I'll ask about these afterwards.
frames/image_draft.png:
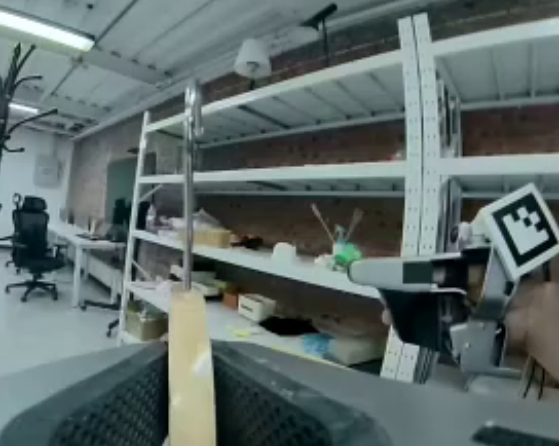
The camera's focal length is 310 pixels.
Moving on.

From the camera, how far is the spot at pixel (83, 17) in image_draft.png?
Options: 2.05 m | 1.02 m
2.05 m
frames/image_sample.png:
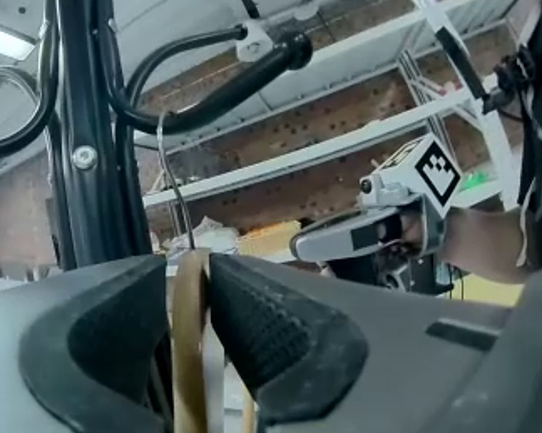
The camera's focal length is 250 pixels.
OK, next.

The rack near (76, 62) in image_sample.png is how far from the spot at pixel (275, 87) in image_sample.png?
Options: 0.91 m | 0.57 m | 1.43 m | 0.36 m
1.43 m
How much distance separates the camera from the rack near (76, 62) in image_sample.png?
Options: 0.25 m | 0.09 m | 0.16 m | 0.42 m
0.09 m
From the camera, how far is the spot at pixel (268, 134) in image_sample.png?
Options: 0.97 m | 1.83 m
1.83 m
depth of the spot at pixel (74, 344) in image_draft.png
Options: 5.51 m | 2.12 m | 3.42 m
2.12 m
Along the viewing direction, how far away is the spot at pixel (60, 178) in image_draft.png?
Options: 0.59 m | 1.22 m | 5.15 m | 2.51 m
5.15 m
